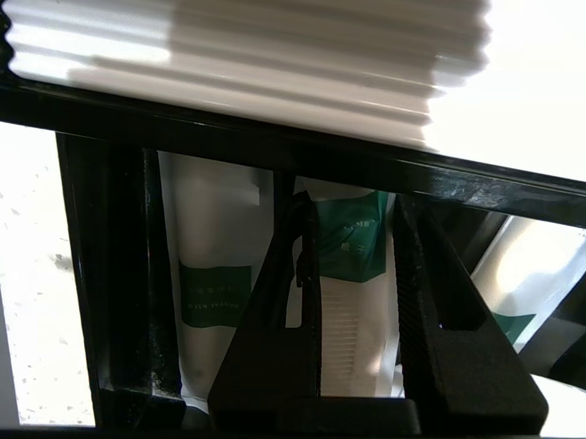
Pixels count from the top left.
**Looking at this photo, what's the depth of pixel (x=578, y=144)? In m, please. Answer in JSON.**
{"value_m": 0.076}

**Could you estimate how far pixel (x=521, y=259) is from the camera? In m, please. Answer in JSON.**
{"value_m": 0.130}

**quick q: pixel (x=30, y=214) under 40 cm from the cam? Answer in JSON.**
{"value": true}

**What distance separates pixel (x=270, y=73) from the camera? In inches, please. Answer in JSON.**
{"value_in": 3.0}

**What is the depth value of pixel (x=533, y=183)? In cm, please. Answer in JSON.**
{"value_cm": 7.6}

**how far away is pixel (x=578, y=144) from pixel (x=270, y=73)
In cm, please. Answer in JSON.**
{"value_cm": 6.1}

